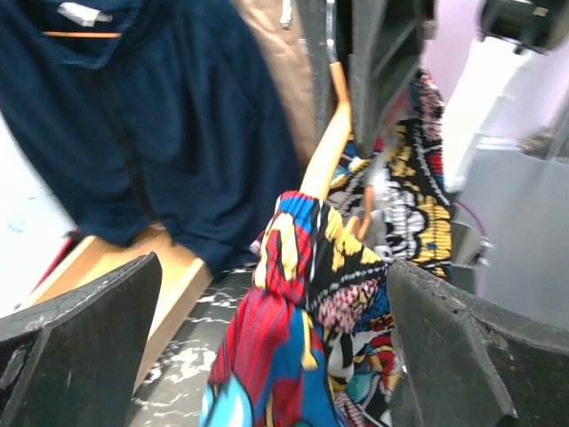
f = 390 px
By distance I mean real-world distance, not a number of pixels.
<question>Please compute the straight-line distance between the point at column 143, row 115 and the point at column 534, row 186. No need to be exact.</question>
<answer>Approximately 69 centimetres</answer>
<question>5 centimetres — is the point at column 500, row 317 closer than that to the camera?</question>
<answer>No</answer>
<question>If I drew a straight line from the point at column 404, row 148 to the point at column 500, row 317, how long would it be? No need to be exact.</question>
<answer>Approximately 19 centimetres</answer>
<question>Checking: how far is the point at column 534, row 186 from my camera right now? No need to be exact.</question>
<answer>Approximately 72 centimetres</answer>
<question>Is the camera closer to the point at column 143, row 115 than to the point at column 217, row 201?</question>
<answer>Yes</answer>
<question>Tell me the distance from the viewpoint to the point at column 75, row 123. No need to be exact.</question>
<answer>Approximately 55 centimetres</answer>
<question>Is the point at column 389, row 166 more distant from the camera than 54 centimetres?</question>
<answer>No</answer>
